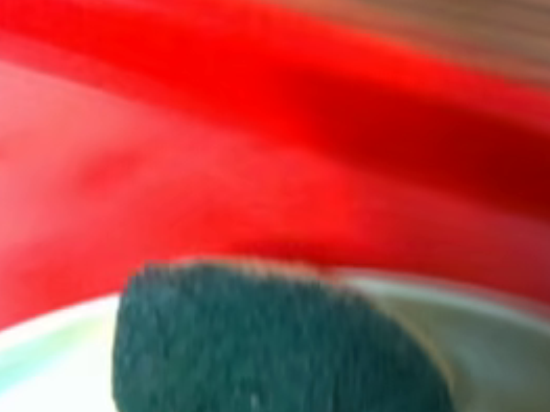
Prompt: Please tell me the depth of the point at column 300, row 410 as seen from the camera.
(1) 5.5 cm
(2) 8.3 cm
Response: 2

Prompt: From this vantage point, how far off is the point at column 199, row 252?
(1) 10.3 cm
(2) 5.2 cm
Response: 1

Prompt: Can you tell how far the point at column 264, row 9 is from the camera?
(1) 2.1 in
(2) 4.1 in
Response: 2

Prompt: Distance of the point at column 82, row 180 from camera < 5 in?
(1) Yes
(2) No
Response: 1

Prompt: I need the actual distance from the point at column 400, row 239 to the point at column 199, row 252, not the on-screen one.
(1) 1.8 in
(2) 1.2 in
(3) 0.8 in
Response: 2

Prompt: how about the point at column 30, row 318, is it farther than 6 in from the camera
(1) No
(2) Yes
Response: 1

